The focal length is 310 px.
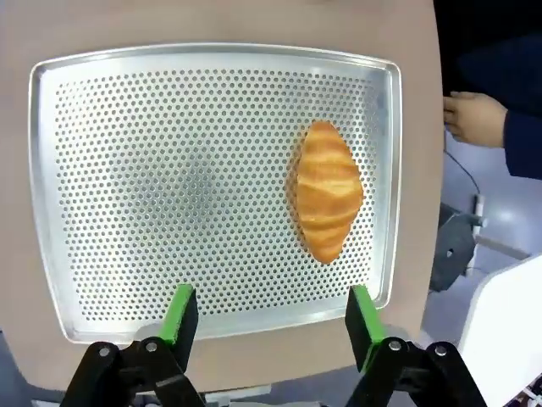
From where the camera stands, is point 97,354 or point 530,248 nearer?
point 97,354

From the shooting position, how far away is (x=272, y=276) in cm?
33.4

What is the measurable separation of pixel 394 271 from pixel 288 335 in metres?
0.16

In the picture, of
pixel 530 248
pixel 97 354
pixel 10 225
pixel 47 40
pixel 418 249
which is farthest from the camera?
pixel 530 248

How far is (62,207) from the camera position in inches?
10.34

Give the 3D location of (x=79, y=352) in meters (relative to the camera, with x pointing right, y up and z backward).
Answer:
(-0.237, -0.176, -0.296)

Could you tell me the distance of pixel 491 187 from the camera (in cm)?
158.3

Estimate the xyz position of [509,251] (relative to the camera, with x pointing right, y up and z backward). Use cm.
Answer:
(126.9, -22.4, -127.7)

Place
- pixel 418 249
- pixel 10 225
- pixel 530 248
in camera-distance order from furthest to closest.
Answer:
pixel 530 248 > pixel 418 249 > pixel 10 225

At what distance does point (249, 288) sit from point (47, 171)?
25.2 cm

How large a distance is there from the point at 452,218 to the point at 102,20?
1134 mm

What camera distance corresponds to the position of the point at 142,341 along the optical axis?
0.313 ft

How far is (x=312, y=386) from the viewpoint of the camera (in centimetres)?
147.1

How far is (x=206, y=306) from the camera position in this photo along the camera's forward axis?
1.061 ft

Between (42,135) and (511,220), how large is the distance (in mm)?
2443

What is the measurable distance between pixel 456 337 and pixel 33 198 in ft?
7.55

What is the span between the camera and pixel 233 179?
0.991 ft

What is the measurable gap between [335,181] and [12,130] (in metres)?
0.34

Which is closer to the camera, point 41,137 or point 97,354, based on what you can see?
point 97,354

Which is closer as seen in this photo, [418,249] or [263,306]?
[263,306]

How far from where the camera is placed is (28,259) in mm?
263

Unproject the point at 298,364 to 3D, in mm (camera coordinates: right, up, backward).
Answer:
(36, -205, -371)

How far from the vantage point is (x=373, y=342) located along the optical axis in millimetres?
98
